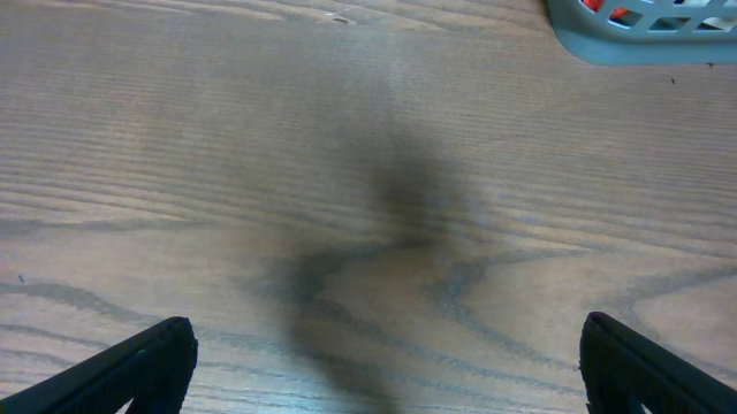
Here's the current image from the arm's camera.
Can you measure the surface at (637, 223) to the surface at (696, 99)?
The direct distance between the surface at (637, 223) and the surface at (696, 99) works out to 12.3 centimetres.
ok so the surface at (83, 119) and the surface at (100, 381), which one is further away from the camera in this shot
In terms of distance to the camera, between the surface at (83, 119) and the surface at (100, 381) the larger belongs to the surface at (83, 119).
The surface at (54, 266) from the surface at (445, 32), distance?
The segment joining the surface at (54, 266) and the surface at (445, 32) has a length of 32.8 centimetres.
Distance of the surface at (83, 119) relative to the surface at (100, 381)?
The actual distance between the surface at (100, 381) and the surface at (83, 119) is close to 28.6 centimetres.
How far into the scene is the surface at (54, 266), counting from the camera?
The depth at the surface at (54, 266) is 23.8 centimetres.
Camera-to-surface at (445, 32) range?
Seen from the camera, the surface at (445, 32) lies at a depth of 30.6 centimetres.
